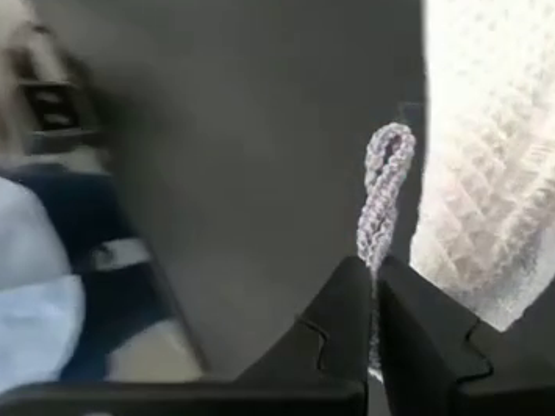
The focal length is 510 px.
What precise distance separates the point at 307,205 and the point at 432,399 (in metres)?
0.21

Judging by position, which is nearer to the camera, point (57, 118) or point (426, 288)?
point (426, 288)

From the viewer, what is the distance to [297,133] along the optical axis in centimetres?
27.2

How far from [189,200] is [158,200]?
0.099 ft

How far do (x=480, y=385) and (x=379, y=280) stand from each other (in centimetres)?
3.7

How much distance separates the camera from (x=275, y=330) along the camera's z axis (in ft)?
1.00

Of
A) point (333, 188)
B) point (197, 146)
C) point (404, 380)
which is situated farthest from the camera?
point (197, 146)

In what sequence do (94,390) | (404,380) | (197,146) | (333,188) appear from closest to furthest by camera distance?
(94,390) < (404,380) < (333,188) < (197,146)

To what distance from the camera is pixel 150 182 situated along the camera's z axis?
35.0 centimetres

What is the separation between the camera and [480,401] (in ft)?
0.17

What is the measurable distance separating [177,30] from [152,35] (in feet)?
0.07

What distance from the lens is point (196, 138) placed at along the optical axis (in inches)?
12.52

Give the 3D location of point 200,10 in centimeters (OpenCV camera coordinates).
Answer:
(-4.5, -11.7, 29.8)

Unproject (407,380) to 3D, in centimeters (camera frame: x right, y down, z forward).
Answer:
(2.0, 2.7, 7.8)

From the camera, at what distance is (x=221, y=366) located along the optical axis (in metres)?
0.34

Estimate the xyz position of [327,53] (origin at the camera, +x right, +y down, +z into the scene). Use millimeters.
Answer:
(26, -78, 252)

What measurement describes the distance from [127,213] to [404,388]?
0.32 meters

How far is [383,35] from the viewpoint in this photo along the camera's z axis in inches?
9.17

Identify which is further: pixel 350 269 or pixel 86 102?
pixel 86 102

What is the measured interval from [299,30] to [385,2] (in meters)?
0.05

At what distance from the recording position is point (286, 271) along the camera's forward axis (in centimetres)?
29.4

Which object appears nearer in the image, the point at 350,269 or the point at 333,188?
the point at 350,269

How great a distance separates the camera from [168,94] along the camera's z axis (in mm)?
326
